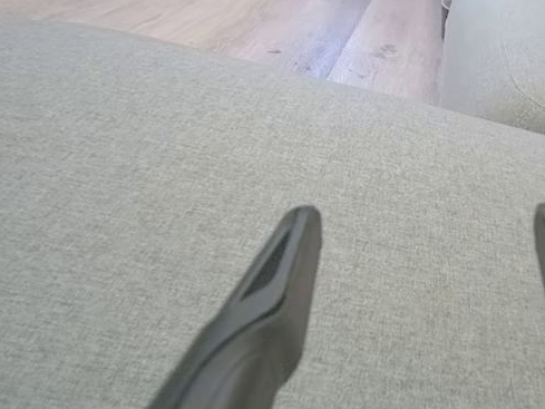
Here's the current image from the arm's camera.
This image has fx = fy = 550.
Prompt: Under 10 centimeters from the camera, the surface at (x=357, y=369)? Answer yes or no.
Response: No.

